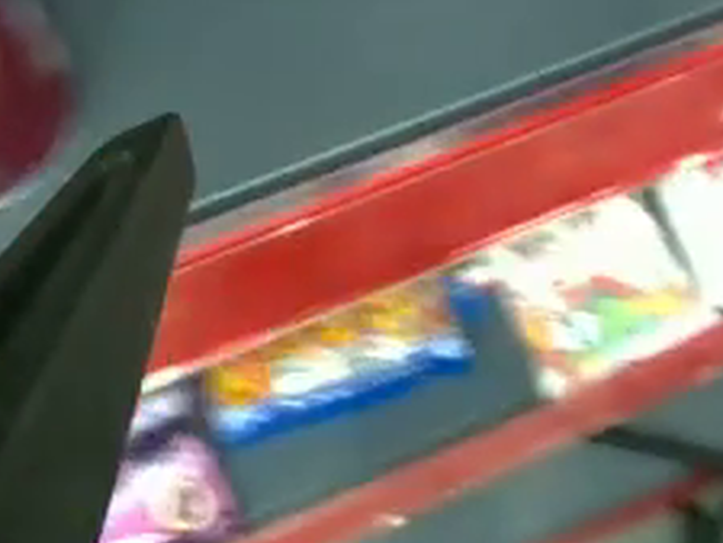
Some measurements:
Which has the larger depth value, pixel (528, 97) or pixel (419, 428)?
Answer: Pixel (419, 428) is farther.
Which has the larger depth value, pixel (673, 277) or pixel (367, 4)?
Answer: Pixel (673, 277) is farther.
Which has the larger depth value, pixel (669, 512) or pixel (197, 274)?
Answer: Pixel (669, 512) is farther.
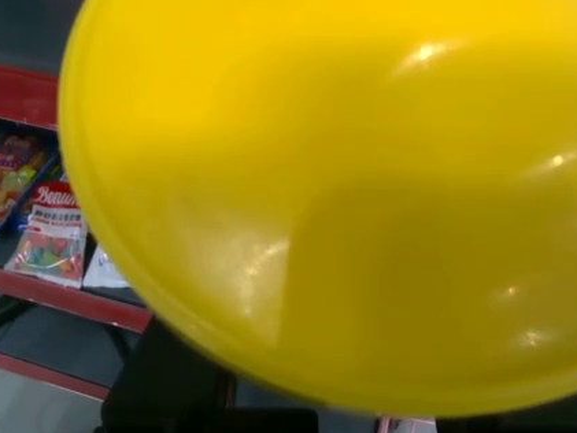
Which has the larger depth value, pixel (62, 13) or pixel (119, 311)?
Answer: Pixel (119, 311) is farther.
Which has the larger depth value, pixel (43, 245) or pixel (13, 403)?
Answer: Pixel (13, 403) is farther.
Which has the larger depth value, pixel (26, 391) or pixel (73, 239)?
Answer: Pixel (26, 391) is farther.
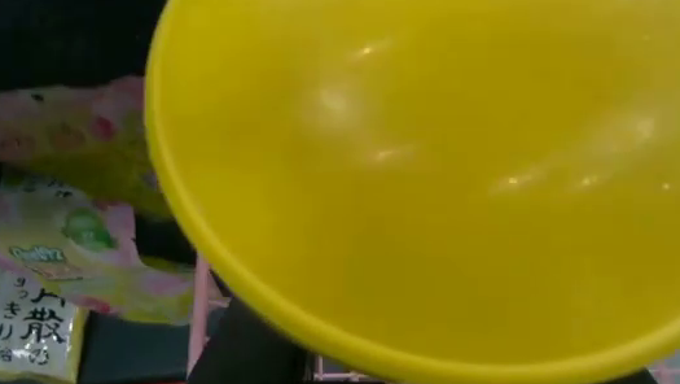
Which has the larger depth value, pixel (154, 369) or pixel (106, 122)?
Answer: Pixel (154, 369) is farther.
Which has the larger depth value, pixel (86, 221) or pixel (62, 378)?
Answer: Pixel (62, 378) is farther.
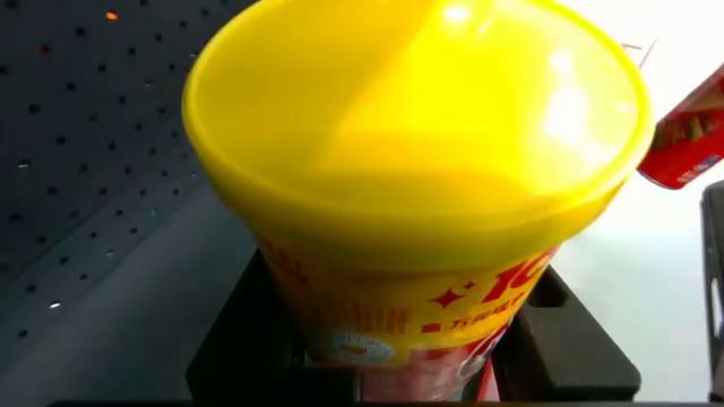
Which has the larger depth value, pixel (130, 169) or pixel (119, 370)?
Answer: Pixel (130, 169) is farther.
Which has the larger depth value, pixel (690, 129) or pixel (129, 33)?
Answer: Pixel (690, 129) is farther.
